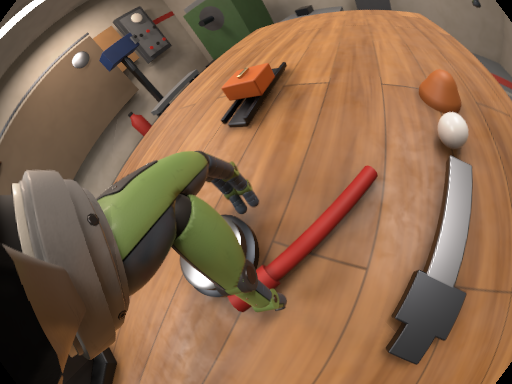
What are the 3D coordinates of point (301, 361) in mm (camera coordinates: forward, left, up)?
(126, -45, -169)

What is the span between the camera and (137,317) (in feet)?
0.760

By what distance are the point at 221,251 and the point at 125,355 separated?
15.64 inches

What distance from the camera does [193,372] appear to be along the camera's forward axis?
151mm

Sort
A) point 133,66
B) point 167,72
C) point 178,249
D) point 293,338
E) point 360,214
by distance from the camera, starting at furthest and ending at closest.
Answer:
point 167,72, point 133,66, point 360,214, point 293,338, point 178,249

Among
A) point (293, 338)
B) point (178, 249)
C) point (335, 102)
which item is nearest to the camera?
point (178, 249)

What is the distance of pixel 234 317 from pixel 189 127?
0.469m

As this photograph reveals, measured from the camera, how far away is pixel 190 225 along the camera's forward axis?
0.076m

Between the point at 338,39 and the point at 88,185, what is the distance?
405.3cm

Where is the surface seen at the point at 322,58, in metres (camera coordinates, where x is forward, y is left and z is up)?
(0.388, -0.180, 0.362)

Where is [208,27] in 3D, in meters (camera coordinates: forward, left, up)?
(1.954, 0.720, 2.494)

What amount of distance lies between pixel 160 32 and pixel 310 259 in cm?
489.7

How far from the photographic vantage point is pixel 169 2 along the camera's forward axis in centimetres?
243.9

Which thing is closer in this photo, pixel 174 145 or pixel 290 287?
pixel 290 287

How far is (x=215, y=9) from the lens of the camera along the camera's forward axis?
1.633 meters

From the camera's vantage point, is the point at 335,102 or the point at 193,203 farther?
the point at 335,102

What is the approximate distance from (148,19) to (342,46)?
4.550 meters

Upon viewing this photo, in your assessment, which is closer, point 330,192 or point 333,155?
point 330,192

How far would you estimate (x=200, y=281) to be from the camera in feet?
0.604

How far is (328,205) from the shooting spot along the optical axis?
0.662 feet

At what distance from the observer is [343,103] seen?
272 millimetres

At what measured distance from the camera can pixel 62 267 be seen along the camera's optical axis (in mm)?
20

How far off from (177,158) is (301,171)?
0.180m
